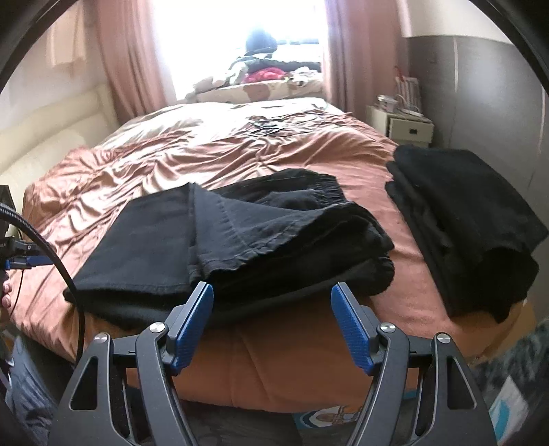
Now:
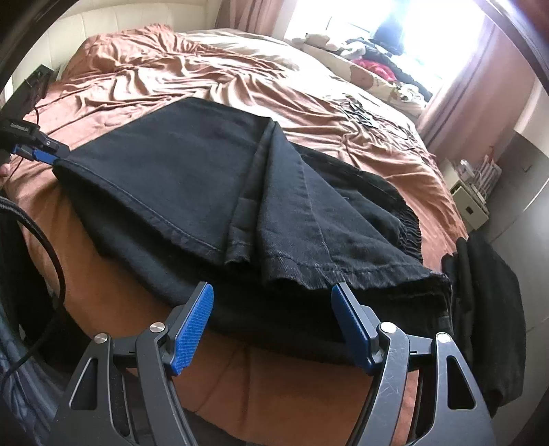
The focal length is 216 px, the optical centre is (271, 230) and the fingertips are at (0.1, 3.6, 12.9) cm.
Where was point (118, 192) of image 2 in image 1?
[116, 286]
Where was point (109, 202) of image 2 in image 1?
[113, 294]
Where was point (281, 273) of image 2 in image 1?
[210, 269]
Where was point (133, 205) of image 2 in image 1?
[128, 287]
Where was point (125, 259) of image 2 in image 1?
[139, 318]
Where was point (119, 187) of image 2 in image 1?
[115, 282]
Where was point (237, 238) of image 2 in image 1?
[191, 269]
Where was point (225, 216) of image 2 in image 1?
[185, 262]
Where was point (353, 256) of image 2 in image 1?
[264, 237]
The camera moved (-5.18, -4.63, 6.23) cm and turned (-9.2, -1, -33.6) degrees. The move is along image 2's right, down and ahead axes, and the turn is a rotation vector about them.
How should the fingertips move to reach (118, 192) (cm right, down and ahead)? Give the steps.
In image 1: (116, 286)
Lens distortion: too large to triangulate
Estimated depth ≈ 14.7 cm
Right of the camera ≈ -13.1 cm
Down from the camera ≈ -3.2 cm
From the fingertips = (right, down, depth) - fingertips = (-13.1, -3.2, 14.7) - (0.1, 3.6, 12.9) = (-13.2, -6.8, 1.8) cm
Would closing now pinch that exact spot? no
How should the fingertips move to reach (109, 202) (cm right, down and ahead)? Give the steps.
In image 1: (113, 294)
Lens distortion: too large to triangulate
Estimated depth ≈ 14.8 cm
Right of the camera ≈ -14.3 cm
Down from the camera ≈ -2.4 cm
From the fingertips = (right, down, depth) - fingertips = (-14.3, -2.4, 14.8) - (0.1, 3.6, 12.9) = (-14.4, -6.0, 1.9) cm
Would closing now pinch that exact spot? no
